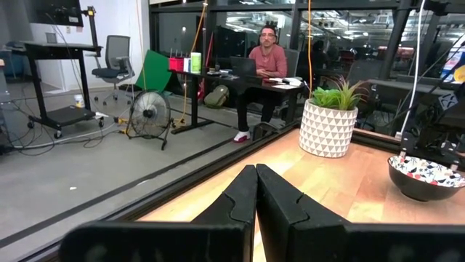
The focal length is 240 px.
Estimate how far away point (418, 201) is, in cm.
44.4
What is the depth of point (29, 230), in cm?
132.1
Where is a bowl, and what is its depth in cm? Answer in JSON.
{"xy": [420, 170], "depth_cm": 48.7}
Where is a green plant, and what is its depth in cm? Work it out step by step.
Pixel: (341, 98)
Endpoints: (315, 90), (361, 97)
Apparent span = √((361 - 315)² + (97 - 90)²) = 47 px
Actual span ≈ 11.5 cm
Distance = focal length · actual span / apparent span = 240 · 11.5 / 47 = 58.7 cm
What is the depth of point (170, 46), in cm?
398.1
